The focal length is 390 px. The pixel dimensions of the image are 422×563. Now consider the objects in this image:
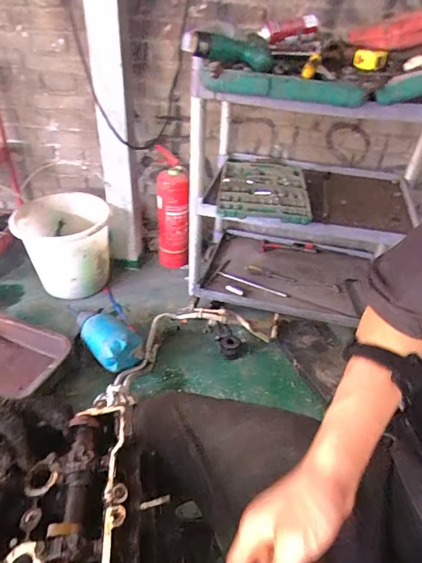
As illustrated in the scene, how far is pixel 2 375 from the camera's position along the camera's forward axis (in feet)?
3.859

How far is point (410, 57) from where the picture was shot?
0.939m

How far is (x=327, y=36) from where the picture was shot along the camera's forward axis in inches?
49.62

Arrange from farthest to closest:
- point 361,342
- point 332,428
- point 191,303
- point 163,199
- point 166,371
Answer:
point 163,199 → point 191,303 → point 166,371 → point 361,342 → point 332,428

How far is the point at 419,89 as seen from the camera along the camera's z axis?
86.6cm

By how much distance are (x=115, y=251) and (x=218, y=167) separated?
0.549 meters

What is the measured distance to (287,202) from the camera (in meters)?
1.196

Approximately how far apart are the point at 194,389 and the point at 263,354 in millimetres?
268

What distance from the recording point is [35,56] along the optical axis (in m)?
1.482

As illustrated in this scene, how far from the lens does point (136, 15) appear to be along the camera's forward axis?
134.9 centimetres

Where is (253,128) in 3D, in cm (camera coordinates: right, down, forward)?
(17.1, -62.4, 157.1)

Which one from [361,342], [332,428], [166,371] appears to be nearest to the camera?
[332,428]

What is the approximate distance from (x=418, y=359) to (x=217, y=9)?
1448mm

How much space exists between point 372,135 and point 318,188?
1.471 ft

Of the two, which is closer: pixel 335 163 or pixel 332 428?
pixel 332 428

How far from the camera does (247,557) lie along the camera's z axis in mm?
298

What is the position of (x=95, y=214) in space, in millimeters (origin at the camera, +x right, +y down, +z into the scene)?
(-464, -270, 1550)

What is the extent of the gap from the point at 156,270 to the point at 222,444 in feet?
4.249

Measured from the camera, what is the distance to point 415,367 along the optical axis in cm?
35.7

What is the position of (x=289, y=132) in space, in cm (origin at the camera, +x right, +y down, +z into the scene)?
(32.8, -61.8, 160.5)

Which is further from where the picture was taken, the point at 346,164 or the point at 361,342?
the point at 346,164

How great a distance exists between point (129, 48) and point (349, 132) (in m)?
0.908
